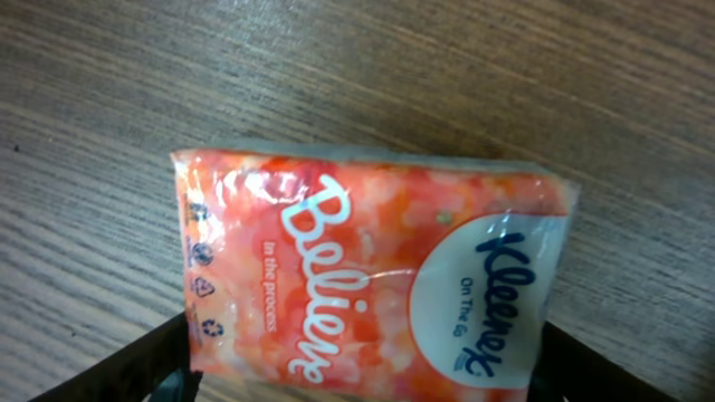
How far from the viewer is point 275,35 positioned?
87 millimetres

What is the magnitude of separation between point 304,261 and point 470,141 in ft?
0.162

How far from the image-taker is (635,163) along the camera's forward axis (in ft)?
0.279

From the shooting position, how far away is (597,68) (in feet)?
0.267

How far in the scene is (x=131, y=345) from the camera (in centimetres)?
7.3

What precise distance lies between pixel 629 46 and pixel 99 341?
0.545 feet

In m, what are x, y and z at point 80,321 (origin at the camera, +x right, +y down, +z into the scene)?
(-0.087, 0.037, 0.113)

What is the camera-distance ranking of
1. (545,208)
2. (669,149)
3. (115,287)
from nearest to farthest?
(545,208), (669,149), (115,287)

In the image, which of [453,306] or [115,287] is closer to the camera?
[453,306]

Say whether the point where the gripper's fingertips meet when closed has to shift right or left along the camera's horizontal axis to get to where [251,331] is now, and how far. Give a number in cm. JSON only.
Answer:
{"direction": "left", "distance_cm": 2.1}

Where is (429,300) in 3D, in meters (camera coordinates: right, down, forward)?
(0.014, 0.019, 0.069)

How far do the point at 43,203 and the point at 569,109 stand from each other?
0.144 metres

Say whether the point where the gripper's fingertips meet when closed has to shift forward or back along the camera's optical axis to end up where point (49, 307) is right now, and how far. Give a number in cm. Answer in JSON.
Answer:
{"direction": "forward", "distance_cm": 1.8}

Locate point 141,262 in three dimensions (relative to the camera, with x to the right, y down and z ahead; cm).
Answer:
(-6.3, 1.8, 10.5)

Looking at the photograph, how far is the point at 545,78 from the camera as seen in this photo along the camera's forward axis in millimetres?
83

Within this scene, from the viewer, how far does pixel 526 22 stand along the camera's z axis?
8.1 centimetres

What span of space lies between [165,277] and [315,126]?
6.3cm

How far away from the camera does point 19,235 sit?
108 millimetres

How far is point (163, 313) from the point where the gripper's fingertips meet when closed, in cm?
5.9

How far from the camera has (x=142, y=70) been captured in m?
0.092

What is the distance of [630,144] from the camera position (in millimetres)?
84

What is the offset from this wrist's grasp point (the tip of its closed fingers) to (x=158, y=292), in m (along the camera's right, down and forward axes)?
(-0.059, -0.007, 0.012)

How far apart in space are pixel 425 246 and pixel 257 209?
32 mm

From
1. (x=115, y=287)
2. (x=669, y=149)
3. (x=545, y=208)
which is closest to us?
(x=545, y=208)

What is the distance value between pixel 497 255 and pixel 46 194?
0.400 ft

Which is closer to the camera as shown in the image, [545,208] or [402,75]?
[545,208]
